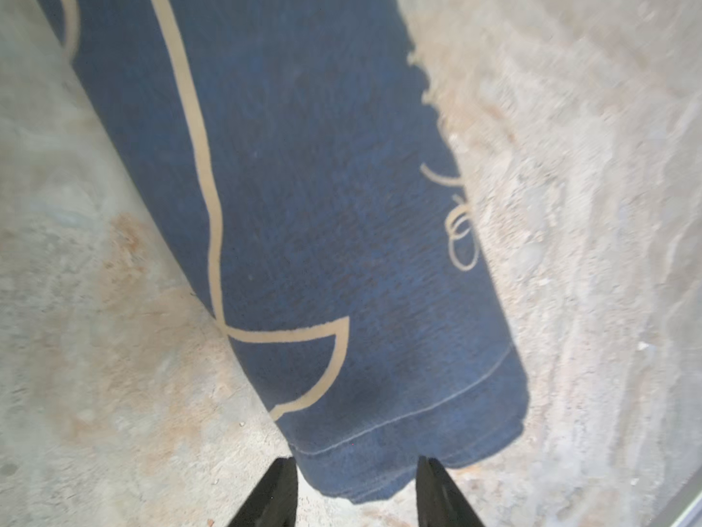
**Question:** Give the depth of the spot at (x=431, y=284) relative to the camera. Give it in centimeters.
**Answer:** 10.8

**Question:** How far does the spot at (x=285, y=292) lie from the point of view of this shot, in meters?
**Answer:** 0.107

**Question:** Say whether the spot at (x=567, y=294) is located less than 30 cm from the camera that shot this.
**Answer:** yes

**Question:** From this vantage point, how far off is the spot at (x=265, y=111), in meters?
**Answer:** 0.099

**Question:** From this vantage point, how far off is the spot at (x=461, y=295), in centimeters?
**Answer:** 11.0

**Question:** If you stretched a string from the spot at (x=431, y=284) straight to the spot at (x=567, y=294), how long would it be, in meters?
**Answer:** 0.102

